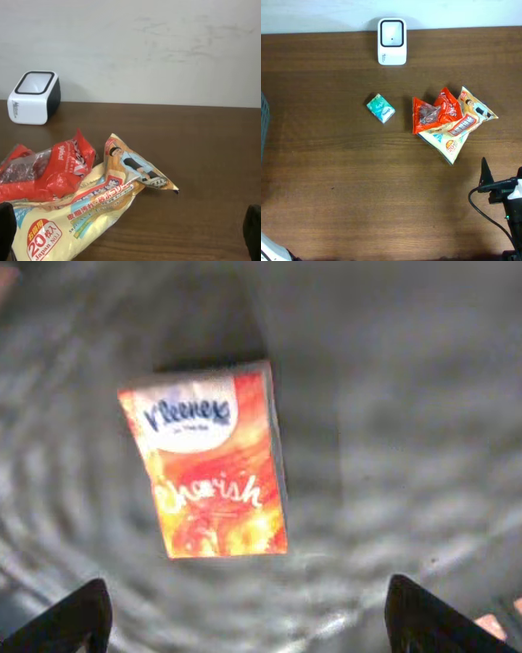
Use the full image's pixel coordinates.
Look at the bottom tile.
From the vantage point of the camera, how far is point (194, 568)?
0.628 ft

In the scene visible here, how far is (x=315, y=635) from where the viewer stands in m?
0.206

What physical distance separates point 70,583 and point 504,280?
0.235 m

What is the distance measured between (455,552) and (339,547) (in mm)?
54

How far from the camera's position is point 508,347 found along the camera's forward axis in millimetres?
143

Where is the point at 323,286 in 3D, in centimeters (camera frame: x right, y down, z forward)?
(2.2, -6.1, 13.8)

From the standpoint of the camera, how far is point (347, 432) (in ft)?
0.526

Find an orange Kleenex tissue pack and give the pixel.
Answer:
(208, 461)

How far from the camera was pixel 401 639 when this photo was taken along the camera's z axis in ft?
0.281

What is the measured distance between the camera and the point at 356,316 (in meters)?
0.142

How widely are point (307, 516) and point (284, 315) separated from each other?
8.7cm

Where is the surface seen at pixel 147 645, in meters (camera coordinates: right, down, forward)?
(-0.065, 0.108, 0.216)

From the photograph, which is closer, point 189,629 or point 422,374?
point 422,374

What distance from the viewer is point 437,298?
0.138m

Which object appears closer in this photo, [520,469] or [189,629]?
[520,469]

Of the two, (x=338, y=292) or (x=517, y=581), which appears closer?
(x=338, y=292)

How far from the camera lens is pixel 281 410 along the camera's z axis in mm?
156

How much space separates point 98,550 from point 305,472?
110 mm
